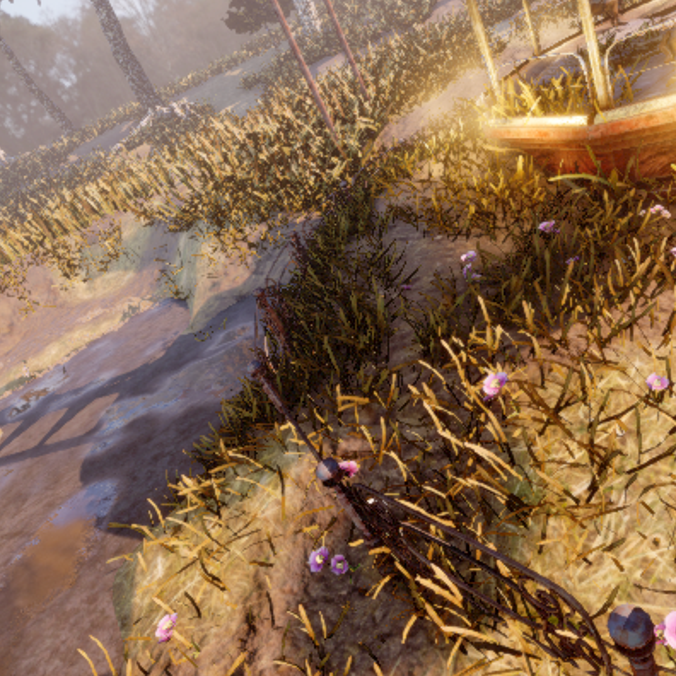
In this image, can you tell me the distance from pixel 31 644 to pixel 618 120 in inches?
306

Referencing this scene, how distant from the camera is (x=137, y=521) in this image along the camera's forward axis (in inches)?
263

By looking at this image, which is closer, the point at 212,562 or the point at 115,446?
the point at 212,562

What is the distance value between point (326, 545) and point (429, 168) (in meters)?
5.66

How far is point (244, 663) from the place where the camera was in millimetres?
3859

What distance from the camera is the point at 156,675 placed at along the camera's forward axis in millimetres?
4393

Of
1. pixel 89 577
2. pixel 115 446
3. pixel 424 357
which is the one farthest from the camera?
pixel 115 446

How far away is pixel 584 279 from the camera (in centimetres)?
432

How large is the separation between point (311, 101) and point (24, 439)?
11494 mm

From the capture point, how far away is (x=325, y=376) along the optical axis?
17.8ft

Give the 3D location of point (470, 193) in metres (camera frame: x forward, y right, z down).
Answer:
(7.65, 1.92, -2.06)

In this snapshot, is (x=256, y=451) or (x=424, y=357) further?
(x=256, y=451)

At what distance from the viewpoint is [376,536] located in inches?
147

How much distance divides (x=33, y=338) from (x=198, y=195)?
585 centimetres

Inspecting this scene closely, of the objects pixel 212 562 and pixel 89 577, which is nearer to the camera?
pixel 212 562

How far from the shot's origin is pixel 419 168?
8376mm

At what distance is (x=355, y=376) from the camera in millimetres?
5397

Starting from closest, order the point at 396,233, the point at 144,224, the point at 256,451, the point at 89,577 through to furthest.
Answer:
the point at 256,451
the point at 89,577
the point at 396,233
the point at 144,224

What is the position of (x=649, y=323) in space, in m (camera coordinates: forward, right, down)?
(3.74, 2.30, -0.11)

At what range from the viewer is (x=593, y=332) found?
11.8 ft

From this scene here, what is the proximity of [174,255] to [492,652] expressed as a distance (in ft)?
45.9

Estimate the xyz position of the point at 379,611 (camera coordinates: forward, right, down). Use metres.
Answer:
(3.87, 0.32, 1.97)

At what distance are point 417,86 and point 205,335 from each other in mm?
8782
